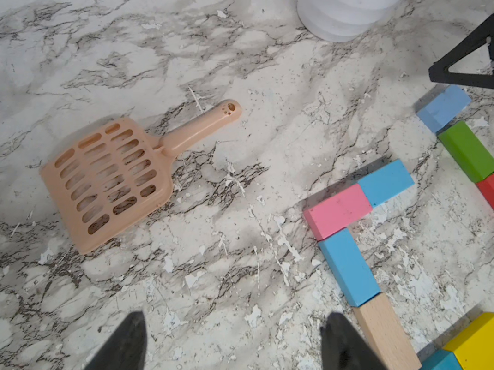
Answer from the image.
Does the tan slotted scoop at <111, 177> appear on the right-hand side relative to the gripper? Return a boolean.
False
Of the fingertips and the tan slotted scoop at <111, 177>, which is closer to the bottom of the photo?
The fingertips.
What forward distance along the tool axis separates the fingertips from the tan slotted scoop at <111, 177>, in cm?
Approximately 16.7 centimetres.
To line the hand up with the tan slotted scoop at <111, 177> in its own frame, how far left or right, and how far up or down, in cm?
10.5 centimetres to the left / 5.5 centimetres down.
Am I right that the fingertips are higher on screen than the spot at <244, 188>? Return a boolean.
False.
